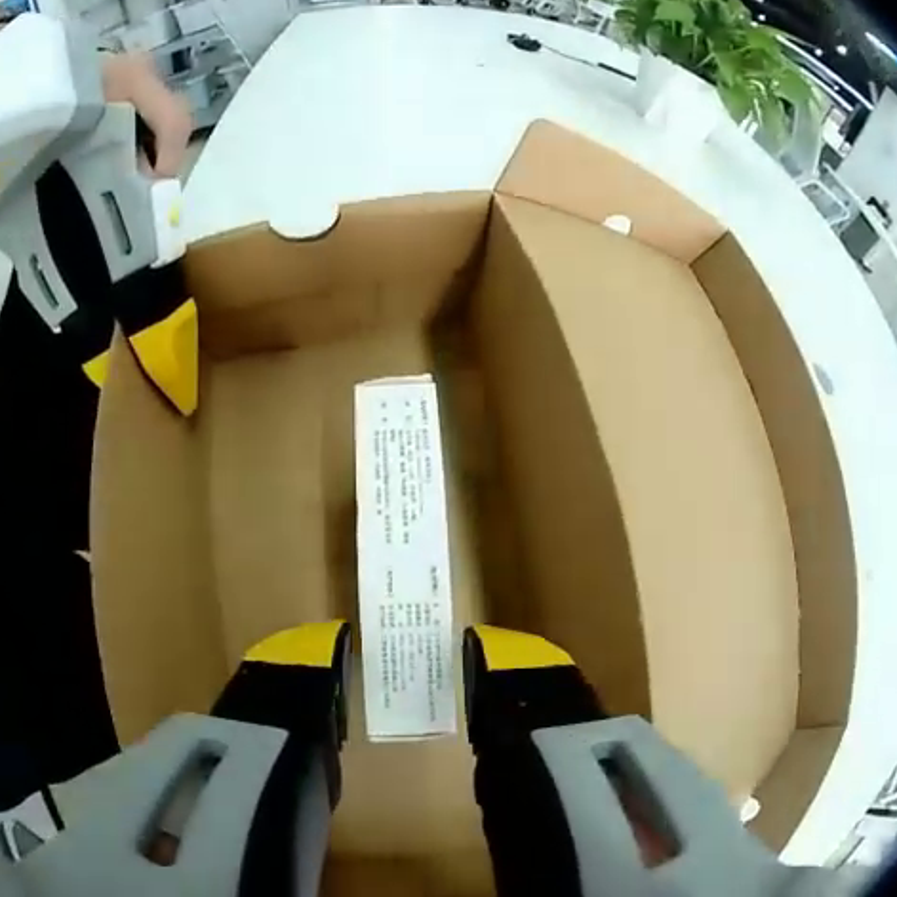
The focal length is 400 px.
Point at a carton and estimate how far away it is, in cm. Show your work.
Position in the image: (400, 536)
Edge pixels: (357, 560), (449, 556)
Size in pixels = √((449 - 357)² + (560 - 556)²) = 92 px
Physical size ≈ 2.8 cm
Depth = focal length × physical size / size in pixels = 400 × 2.8 / 92 = 12.2 cm
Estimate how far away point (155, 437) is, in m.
0.14
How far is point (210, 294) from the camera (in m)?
0.16
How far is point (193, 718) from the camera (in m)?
0.05
